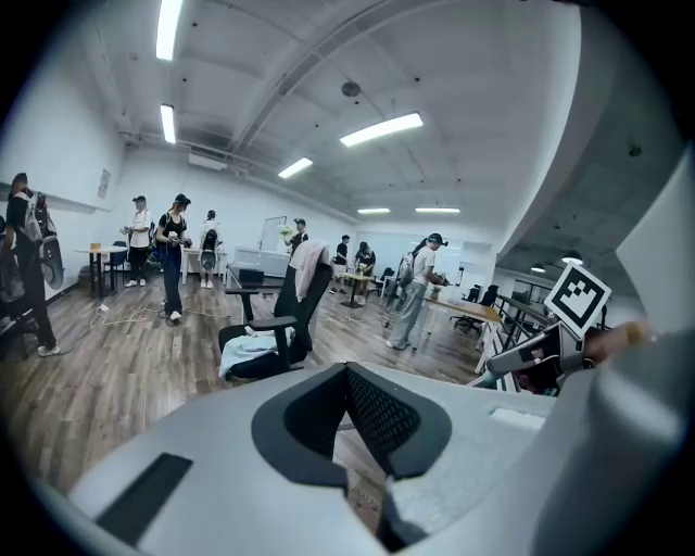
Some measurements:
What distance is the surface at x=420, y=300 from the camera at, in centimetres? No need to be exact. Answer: 201 cm
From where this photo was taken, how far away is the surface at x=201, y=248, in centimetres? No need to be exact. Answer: 263 cm
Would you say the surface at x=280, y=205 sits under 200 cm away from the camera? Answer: nope
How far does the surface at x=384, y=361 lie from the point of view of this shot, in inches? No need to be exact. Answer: 71 in
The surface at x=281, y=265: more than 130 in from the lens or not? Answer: nope
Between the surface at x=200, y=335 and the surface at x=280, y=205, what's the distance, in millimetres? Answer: 4373 mm
